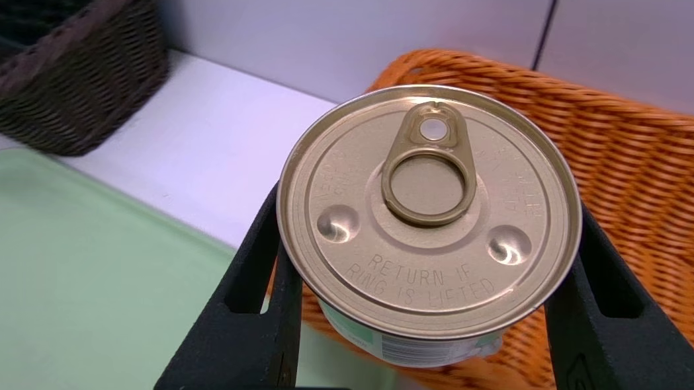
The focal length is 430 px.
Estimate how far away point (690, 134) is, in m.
0.237
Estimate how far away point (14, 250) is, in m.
0.310
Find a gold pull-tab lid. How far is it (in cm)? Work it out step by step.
Pixel: (432, 135)
Edge pixels: (384, 163), (473, 163)
Apparent size = 473 - 384 = 89 px
Physical size ~ 2.0 cm
Depth = focal length * physical size / apparent size = 430 * 2.0 / 89 = 9.7 cm
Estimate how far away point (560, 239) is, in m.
0.092
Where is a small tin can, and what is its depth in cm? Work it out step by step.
Pixel: (429, 203)
Edge pixels: (321, 118), (526, 314)
Apparent size = sqrt((526 - 321)**2 + (314 - 118)**2) = 284 px
Physical size ~ 6.6 cm
Depth = focal length * physical size / apparent size = 430 * 6.6 / 284 = 10.0 cm
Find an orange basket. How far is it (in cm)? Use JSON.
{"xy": [688, 183], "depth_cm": 25.0}
